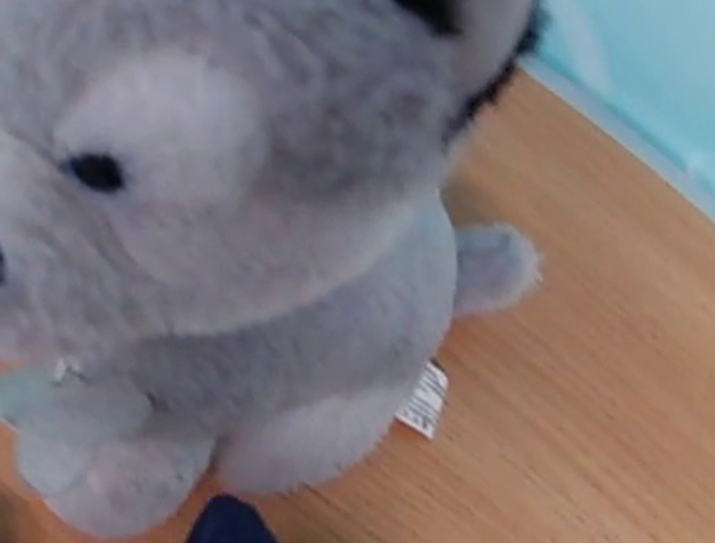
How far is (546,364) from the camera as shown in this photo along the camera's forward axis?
329 millimetres

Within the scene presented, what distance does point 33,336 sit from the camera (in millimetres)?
125

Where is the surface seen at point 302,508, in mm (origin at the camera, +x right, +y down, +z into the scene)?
(-19, 84, 275)

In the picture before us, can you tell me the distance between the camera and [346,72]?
10.7 cm

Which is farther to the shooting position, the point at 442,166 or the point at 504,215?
the point at 504,215

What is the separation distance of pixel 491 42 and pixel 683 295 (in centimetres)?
28.9

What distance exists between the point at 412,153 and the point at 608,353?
0.802ft

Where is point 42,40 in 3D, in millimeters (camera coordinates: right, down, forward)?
(-43, -33, 101)

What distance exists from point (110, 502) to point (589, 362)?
213mm

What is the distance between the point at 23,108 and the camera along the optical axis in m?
0.108

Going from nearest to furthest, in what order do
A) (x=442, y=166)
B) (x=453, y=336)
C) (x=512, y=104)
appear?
(x=442, y=166), (x=453, y=336), (x=512, y=104)

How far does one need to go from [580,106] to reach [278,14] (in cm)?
34.3

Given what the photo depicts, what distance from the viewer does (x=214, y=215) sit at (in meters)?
0.122

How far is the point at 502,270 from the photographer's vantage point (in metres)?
0.293

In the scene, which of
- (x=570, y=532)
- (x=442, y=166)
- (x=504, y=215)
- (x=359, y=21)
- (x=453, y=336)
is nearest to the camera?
(x=359, y=21)

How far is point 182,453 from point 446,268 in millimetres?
97

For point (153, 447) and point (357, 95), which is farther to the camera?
point (153, 447)

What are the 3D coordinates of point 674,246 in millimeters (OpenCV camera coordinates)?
(163, -17, 382)

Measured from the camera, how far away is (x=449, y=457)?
0.299 metres

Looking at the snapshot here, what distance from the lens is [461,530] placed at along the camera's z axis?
286 mm

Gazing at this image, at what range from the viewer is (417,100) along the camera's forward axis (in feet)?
0.381

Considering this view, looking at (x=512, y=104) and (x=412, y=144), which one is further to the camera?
(x=512, y=104)

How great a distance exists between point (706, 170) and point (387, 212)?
0.357 metres
